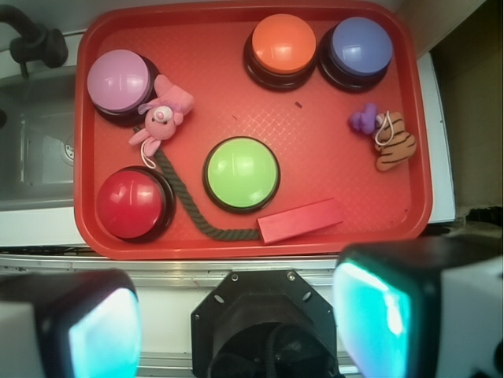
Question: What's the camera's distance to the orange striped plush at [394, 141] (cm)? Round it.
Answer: Looks like 28 cm.

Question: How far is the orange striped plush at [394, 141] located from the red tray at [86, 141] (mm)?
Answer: Just about 348 mm.

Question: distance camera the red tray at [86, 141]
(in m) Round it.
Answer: 0.29 m, roughly.

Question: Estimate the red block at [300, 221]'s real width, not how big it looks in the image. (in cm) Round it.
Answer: Looks like 3 cm.

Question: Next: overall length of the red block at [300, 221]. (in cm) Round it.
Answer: I'd guess 9 cm.

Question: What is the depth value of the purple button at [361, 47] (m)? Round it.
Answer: It's roughly 0.28 m from the lens.

